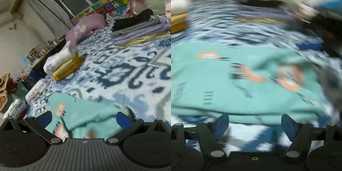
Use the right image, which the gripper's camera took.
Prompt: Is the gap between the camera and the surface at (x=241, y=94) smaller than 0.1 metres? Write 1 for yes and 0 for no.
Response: 0

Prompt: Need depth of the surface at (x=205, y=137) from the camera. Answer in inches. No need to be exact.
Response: 3 inches

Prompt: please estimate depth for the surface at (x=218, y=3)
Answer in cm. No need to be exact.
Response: 96 centimetres

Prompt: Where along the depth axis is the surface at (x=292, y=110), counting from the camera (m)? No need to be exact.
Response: 0.20 metres

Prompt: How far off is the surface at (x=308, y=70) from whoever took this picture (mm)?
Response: 277 millimetres

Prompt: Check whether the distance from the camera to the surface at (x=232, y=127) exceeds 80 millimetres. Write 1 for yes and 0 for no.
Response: 1

